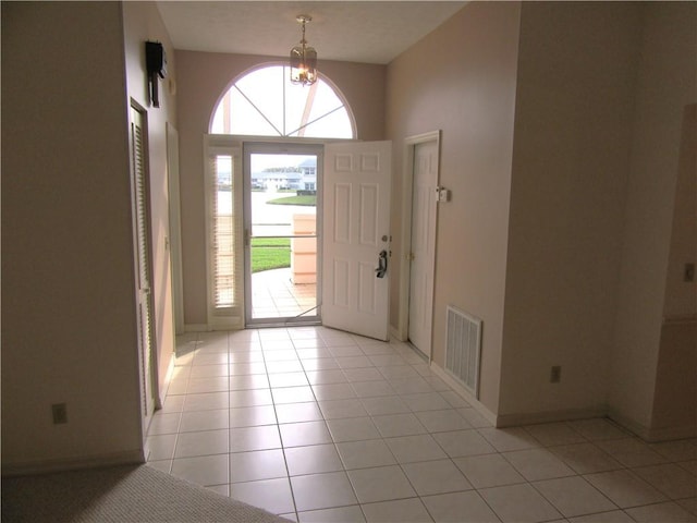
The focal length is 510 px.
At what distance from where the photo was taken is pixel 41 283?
2531 millimetres

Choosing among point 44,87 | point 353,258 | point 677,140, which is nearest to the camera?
point 44,87

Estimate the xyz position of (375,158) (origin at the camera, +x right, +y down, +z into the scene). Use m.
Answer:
(0.25, -0.98, 4.87)

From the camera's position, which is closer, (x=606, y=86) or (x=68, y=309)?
(x=68, y=309)

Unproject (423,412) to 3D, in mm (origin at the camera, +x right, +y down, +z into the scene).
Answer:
(507, 1025, 3494)

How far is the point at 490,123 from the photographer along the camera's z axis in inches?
131

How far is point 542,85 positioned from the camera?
121 inches

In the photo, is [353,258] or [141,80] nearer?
[141,80]

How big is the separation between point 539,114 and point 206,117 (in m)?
3.24

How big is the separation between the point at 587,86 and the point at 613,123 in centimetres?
29

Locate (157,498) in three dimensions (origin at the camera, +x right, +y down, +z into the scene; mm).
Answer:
(-919, 1138, 2471)

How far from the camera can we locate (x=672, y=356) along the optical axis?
308cm

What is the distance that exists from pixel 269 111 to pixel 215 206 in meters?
1.11

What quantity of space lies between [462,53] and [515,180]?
3.91ft

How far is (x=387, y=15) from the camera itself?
3.86 m

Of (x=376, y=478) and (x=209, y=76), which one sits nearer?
(x=376, y=478)

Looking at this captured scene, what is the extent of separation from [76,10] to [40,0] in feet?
0.50

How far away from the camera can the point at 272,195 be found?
17.8 ft

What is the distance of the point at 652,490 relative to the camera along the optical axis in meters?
2.62

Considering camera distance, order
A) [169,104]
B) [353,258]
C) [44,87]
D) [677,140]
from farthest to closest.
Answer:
[353,258] → [169,104] → [677,140] → [44,87]

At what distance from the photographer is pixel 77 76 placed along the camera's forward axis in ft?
8.07

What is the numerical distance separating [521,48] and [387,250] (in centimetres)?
230

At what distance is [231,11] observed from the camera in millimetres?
3826
